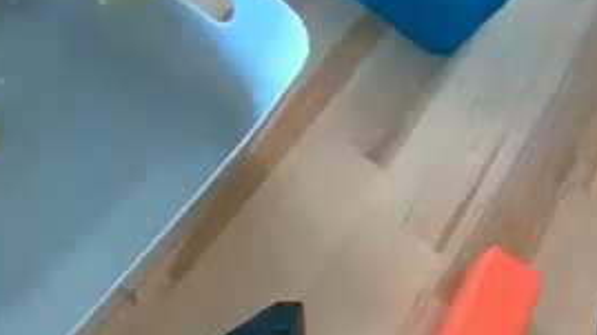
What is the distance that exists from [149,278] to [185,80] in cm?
9.6

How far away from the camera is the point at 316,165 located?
0.35 meters

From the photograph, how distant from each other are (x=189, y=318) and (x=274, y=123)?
109 mm

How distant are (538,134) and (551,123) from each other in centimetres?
1.5

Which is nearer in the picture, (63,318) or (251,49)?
(63,318)

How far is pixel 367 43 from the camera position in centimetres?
40.7

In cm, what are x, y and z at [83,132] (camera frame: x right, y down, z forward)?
(-9.1, -1.5, 32.6)

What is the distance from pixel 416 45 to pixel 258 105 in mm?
136

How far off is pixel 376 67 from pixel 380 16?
0.04 meters

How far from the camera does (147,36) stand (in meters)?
0.34

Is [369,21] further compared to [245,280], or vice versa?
[369,21]

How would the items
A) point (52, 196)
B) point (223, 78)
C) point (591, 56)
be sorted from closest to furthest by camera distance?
point (52, 196) → point (223, 78) → point (591, 56)

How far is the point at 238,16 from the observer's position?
0.30 m

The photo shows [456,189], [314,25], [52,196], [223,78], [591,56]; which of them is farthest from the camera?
[591,56]

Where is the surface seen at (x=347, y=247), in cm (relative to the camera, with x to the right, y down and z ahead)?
(2.3, 3.7, 33.5)

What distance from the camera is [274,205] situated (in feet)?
1.10

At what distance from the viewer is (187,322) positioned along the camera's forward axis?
29.7 centimetres

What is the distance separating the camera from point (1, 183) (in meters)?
0.30

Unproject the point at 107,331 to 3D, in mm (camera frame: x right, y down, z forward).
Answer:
(-73, 64, 286)

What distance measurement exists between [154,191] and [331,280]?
86mm

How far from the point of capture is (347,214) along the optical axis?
0.34m

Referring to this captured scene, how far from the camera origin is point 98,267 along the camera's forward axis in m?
0.30

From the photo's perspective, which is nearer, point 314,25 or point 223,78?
point 223,78
